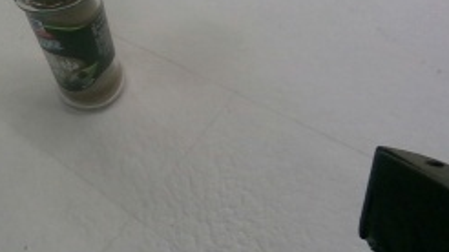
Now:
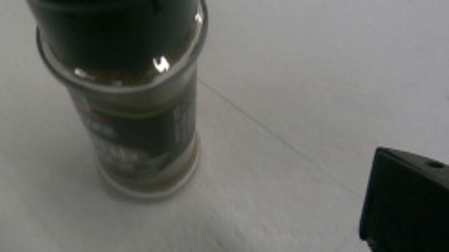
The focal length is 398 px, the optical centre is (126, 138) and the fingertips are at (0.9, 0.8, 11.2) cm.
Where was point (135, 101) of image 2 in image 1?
[67, 17]
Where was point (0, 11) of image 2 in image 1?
out of view
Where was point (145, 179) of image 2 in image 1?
[87, 89]
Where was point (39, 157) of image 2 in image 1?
[19, 100]
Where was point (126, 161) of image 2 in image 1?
[72, 71]
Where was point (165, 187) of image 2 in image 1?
[103, 99]
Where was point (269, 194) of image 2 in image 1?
[171, 96]
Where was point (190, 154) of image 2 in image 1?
[116, 73]
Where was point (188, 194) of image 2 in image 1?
[120, 104]
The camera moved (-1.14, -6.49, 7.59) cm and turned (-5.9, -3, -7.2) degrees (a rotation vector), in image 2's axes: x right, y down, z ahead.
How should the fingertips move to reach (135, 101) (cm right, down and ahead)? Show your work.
Same point in image 1: (67, 17)
Lens distortion: small
Corrected for the turn = (67, 17) rotated by (5.9, 3, 7.2) degrees = (105, -34)
Shift in y = -34 - 101 = -135 px
Pixels from centre = -34 - 138 = -172 px
Depth = (focal length × move down - pixels from centre × move ahead) / shift = (398 × (-6.49) - (-172) × 7.59) / (-135) = (-2583.02 - (-1305.48)) / (-135) = -1277.54 / (-135) = 9.5 cm
Right of the camera = (x - centre x) × depth / focal length = (135 - 126) × 9.5 / 398 = 0.2 cm
Down from the camera = (y - centre y) × depth / focal length = (101 - 138) × 9.5 / 398 = -0.9 cm
From the fingertips = (right, down, depth) - fingertips = (0.2, -0.9, 9.5) - (0.9, 0.8, 11.2) = (-0.7, -1.7, -1.7) cm
Between the fingers? no
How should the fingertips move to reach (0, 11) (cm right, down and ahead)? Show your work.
Same point in image 1: out of view, so can't triangulate
Estimated depth ≈ 21.9 cm
Right of the camera = (x - centre x) × depth / focal length = (0 - 126) × 21.9 / 398 = -6.9 cm
Down from the camera = (y - centre y) × depth / focal length = (11 - 138) × 21.9 / 398 = -7.0 cm
From the fingertips = (right, down, depth) - fingertips = (-6.9, -7.0, 21.9) - (0.9, 0.8, 11.2) = (-7.8, -7.8, 10.7) cm
Between the fingers? no
